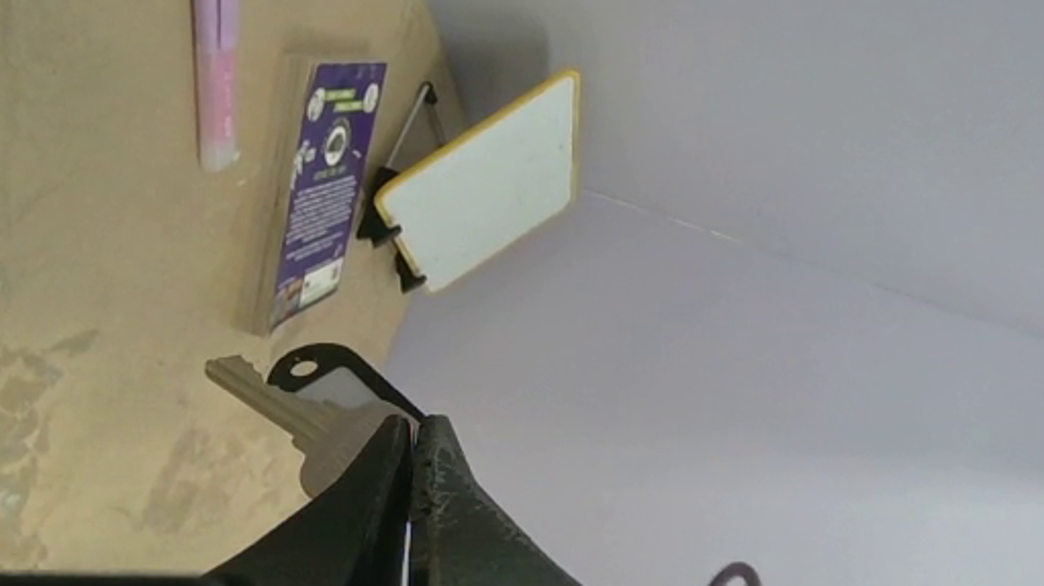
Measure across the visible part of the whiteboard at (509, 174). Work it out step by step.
True size ~ 21.0 cm
Opposite edges: (399, 245), (577, 132)
Size in the image = sqrt((577 - 399)**2 + (245 - 132)**2) = 211 px
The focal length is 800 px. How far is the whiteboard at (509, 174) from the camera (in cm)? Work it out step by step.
Depth = focal length * true size / size in the image = 800 * 21.0 / 211 = 79.6 cm
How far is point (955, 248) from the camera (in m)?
0.773
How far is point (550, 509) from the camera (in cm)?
92.3
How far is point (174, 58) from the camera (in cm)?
41.5
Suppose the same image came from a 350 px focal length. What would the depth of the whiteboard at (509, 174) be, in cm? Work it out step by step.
Depth = focal length * true size / size in the image = 350 * 21.0 / 211 = 34.8 cm
